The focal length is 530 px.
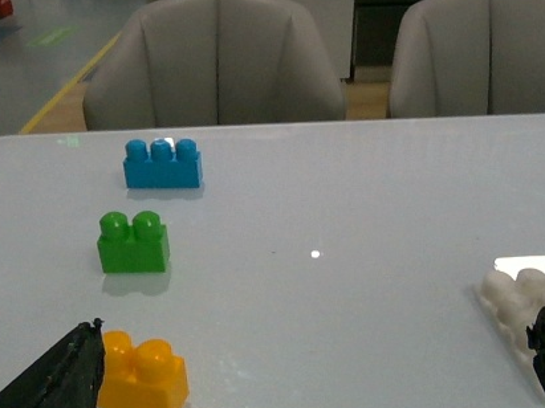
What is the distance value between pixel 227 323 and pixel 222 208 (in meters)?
0.20

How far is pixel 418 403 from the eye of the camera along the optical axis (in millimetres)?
397

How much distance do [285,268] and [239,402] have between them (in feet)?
0.57

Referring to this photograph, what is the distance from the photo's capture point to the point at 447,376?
0.42m

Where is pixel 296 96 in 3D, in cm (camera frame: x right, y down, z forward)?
(4.4, -20.1, 98.8)

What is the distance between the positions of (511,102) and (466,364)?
780 millimetres

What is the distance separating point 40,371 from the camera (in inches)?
3.23

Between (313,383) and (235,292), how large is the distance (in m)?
0.13

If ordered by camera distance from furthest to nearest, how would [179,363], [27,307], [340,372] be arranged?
[27,307] → [340,372] → [179,363]

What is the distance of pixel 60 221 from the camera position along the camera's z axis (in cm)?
62.7

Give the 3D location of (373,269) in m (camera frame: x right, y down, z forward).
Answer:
(0.102, 0.067, 0.541)

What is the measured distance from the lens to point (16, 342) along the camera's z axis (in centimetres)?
45.4

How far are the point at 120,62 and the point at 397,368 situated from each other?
0.79 m

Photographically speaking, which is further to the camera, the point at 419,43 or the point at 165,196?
the point at 419,43

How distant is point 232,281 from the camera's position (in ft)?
1.72

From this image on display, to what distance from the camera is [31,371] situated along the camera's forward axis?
0.08m

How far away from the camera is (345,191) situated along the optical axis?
688mm

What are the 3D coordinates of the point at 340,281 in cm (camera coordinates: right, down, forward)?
(6.6, 7.6, 52.4)

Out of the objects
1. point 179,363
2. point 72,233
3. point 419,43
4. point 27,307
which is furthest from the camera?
point 419,43

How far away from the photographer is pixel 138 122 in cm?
102.1

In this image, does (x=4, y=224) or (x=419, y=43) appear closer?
(x=4, y=224)

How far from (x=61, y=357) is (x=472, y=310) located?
1.507 feet

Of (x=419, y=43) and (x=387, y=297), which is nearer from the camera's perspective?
(x=387, y=297)
